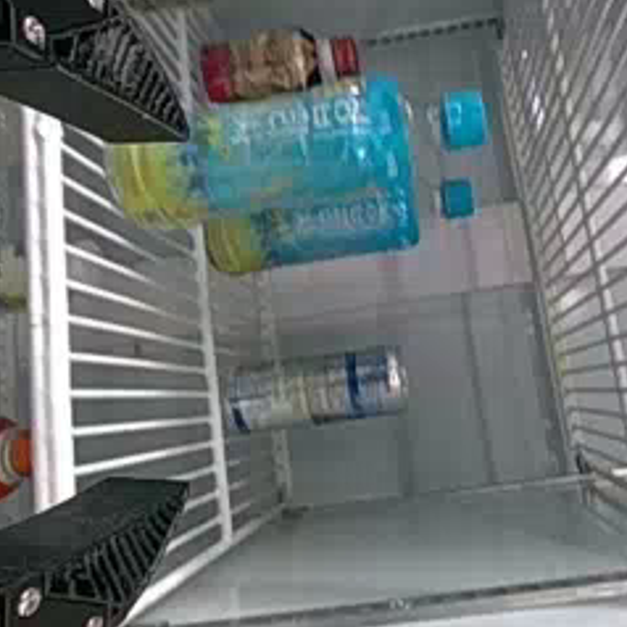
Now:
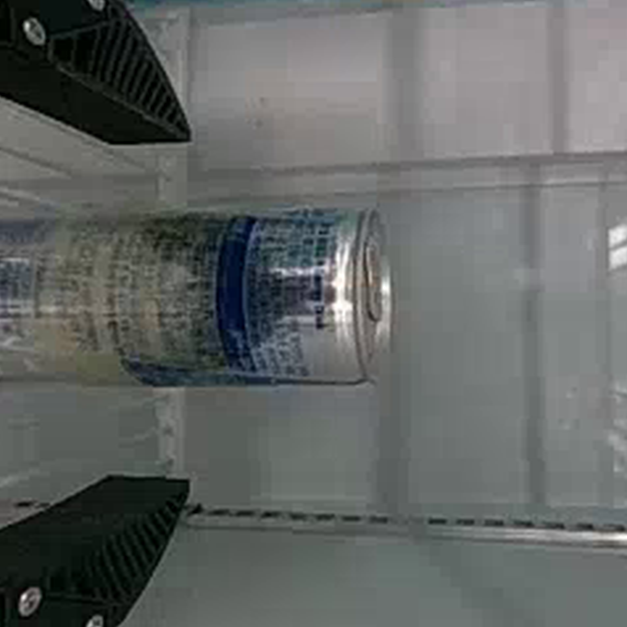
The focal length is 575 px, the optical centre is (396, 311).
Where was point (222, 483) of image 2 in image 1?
[314, 493]
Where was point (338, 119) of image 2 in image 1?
[356, 283]
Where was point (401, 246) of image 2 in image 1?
[398, 346]
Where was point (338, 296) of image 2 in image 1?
[392, 377]
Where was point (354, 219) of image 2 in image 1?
[394, 348]
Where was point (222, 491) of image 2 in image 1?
[315, 498]
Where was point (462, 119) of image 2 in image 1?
[422, 276]
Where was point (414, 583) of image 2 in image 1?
[432, 510]
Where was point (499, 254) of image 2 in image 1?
[451, 344]
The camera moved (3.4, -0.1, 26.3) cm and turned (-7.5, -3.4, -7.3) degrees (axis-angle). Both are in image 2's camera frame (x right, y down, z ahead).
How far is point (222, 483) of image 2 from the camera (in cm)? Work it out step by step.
In image 1: (314, 493)
Lens distortion: small
Corrected for the turn = (314, 493) rotated by (7.5, 3.4, 7.3) degrees = (334, 403)
Disparity in x = 334 − 222 = 112 px
Pixels from centre = 334 − 396 = -62 px
Depth = (focal length × move right − pixels from centre × move ahead) ÷ disparity = (575 × 3.4 − (-62) × 26.3) ÷ 112 = (1955 − (-1630.6)) ÷ 112 = 3585.6 ÷ 112 = 32.0 cm
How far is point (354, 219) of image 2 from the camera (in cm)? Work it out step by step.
In image 1: (394, 348)
Lens distortion: small
Corrected for the turn = (394, 348) rotated by (7.5, 3.4, 7.3) degrees = (428, 274)
Disparity in x = 428 − 354 = 74 px
Pixels from centre = 428 − 396 = 32 px
Depth = (focal length × move right − pixels from centre × move ahead) ÷ disparity = (575 × 3.4 − 32 × 26.3) ÷ 74 = (1955 − 841.6) ÷ 74 = 1113.4 ÷ 74 = 15.0 cm
